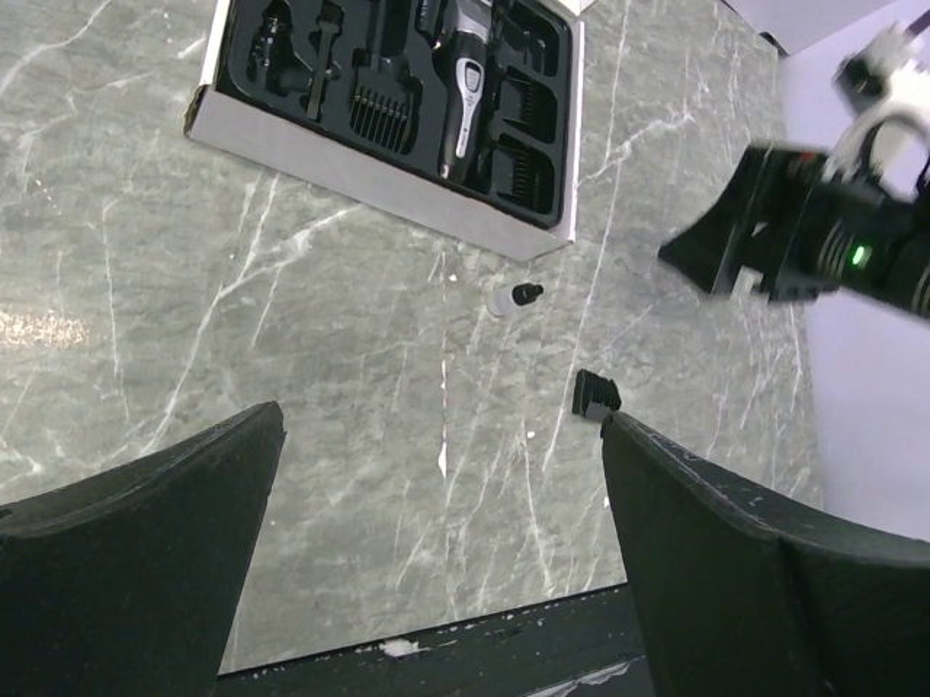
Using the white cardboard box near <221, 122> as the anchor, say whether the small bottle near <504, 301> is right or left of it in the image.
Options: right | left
right
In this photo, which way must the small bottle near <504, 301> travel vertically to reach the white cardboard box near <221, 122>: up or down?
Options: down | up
up
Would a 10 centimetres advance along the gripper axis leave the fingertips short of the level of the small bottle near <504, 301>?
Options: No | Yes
Yes
